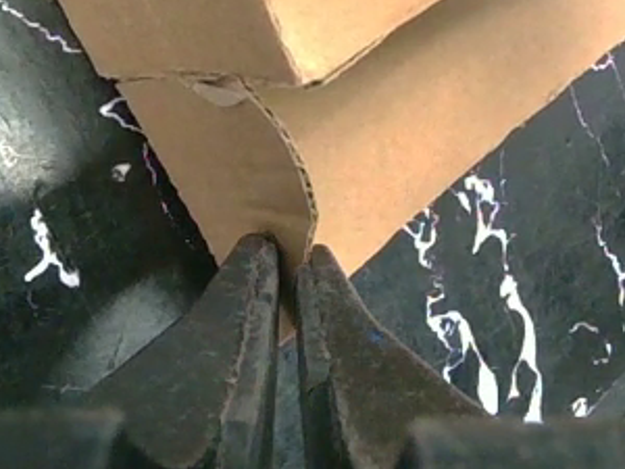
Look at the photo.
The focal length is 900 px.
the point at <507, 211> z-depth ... 23 centimetres
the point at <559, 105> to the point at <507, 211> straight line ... 3 centimetres
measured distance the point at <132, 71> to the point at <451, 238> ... 10 centimetres
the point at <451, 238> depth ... 22 centimetres
